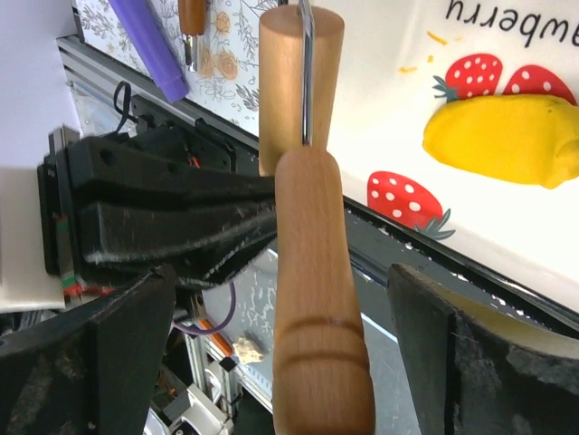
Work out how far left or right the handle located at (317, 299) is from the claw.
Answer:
0.4 inches right.
